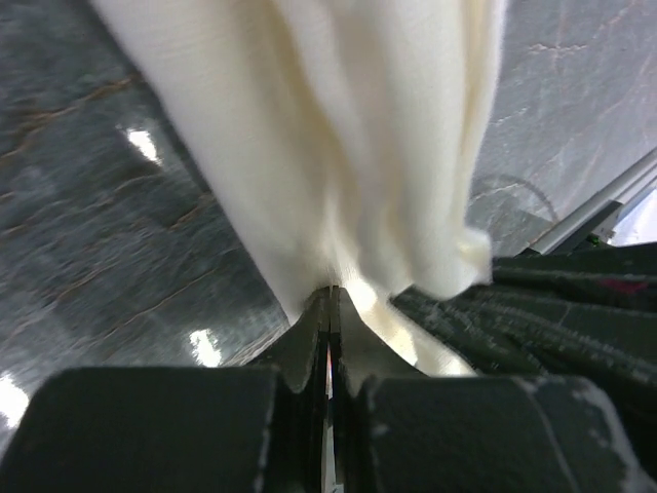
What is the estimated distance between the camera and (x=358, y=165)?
0.420ft

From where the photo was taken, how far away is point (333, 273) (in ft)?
0.475

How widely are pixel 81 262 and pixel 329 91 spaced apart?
0.251ft

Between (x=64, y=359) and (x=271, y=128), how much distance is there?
0.078 meters

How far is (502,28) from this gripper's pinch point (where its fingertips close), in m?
0.126

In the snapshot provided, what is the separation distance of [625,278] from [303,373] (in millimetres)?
70

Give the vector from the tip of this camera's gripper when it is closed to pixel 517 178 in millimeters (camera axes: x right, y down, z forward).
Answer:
(108, -59, 83)

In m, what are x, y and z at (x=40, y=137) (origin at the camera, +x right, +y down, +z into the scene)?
(-0.056, -0.021, 0.076)

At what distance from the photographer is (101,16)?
0.074m

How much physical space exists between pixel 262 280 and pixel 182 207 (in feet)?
0.130

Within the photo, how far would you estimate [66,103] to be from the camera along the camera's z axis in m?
0.076

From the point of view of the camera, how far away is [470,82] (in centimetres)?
15.5

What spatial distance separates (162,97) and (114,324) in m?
0.058

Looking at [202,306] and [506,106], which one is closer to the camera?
[202,306]

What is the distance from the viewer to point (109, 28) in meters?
0.075

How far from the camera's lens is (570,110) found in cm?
24.2

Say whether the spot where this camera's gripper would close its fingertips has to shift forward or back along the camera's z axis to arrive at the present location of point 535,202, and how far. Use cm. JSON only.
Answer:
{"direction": "forward", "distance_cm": 12.1}

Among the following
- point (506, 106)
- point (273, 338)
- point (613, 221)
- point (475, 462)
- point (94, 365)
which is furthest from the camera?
point (613, 221)

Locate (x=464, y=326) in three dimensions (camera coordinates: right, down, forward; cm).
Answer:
(3.4, 2.0, 10.4)

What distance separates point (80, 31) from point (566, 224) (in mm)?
365

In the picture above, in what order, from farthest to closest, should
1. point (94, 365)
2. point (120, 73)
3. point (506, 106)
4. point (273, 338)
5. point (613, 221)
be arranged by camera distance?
point (613, 221) → point (506, 106) → point (273, 338) → point (94, 365) → point (120, 73)

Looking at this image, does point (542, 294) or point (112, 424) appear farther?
point (542, 294)

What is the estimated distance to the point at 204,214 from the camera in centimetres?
10.6

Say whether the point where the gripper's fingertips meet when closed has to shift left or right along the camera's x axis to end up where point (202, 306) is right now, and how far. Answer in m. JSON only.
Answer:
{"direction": "left", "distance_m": 0.037}

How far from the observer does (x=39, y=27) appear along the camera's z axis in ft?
0.226

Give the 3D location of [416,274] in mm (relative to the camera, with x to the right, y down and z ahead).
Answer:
(26, 8, 127)

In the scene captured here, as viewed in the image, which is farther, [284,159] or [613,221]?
[613,221]
